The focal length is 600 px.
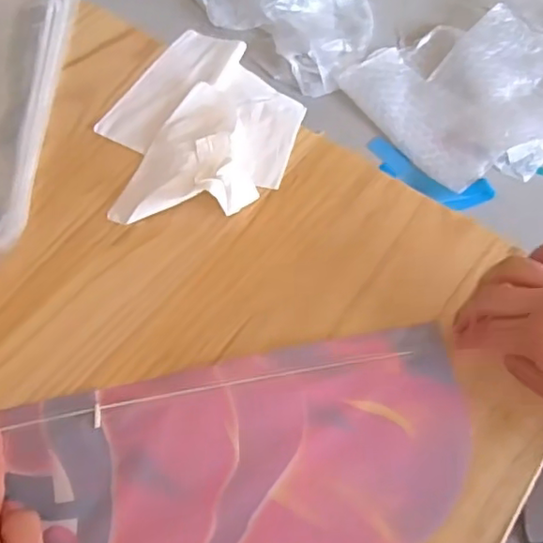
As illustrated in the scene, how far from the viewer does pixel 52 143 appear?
0.576 m

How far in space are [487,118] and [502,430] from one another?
0.842m

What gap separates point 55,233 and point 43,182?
0.057 m

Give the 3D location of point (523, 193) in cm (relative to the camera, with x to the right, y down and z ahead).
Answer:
(48.6, -14.9, 110.8)

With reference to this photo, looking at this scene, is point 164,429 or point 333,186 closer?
point 164,429

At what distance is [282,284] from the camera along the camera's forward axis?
0.503 m

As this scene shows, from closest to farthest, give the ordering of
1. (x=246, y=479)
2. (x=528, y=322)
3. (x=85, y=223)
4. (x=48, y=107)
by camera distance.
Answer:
(x=528, y=322) → (x=246, y=479) → (x=85, y=223) → (x=48, y=107)

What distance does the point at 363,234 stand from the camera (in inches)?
20.25

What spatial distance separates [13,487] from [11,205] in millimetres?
231

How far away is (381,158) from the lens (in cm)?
114.7

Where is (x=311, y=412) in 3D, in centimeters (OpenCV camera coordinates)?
(3.0, 10.2, 44.7)

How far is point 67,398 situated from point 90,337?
48mm

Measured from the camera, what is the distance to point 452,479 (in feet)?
1.381

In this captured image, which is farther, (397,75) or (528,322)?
(397,75)

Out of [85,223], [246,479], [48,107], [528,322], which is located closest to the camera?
[528,322]

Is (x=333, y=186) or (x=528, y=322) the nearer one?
(x=528, y=322)

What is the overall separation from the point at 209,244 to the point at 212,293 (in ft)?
0.143

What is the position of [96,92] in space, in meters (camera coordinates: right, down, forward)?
(-0.172, -0.178, 0.608)

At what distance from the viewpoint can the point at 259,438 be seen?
1.466 feet

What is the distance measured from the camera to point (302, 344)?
474 mm

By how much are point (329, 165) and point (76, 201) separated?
227 mm

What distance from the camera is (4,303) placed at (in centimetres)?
51.4

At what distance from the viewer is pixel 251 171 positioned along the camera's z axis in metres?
0.548
